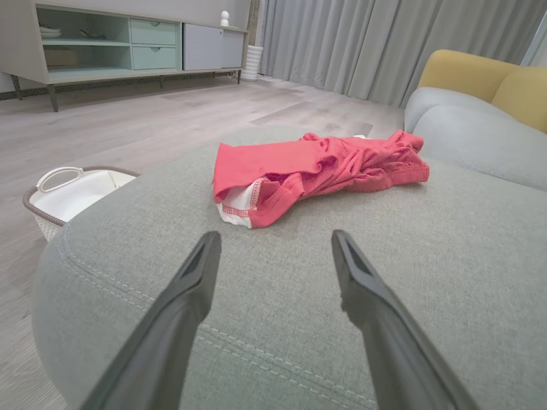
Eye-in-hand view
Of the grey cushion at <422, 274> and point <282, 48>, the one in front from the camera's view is the grey cushion at <422, 274>.
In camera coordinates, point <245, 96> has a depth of 248 cm.
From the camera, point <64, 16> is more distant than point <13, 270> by 88 cm.
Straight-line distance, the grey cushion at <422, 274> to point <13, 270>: 83 cm.
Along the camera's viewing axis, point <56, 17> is 146 cm out.
